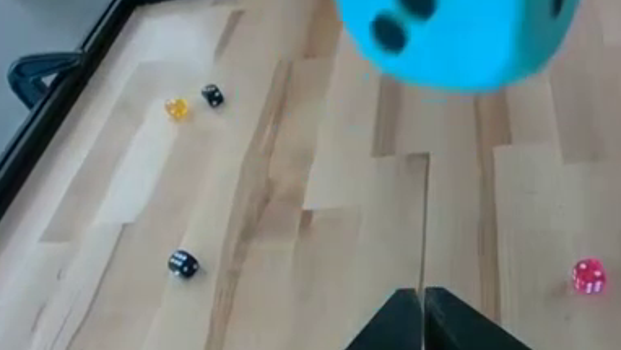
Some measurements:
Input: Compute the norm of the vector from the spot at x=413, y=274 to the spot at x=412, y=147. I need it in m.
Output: It's about 0.106 metres.
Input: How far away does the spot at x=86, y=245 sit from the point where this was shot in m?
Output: I'd say 0.416 metres.
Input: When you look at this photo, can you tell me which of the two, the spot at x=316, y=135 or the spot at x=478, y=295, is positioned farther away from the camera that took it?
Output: The spot at x=316, y=135 is deeper.
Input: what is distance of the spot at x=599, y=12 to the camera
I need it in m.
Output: The spot at x=599, y=12 sits about 0.409 metres away.
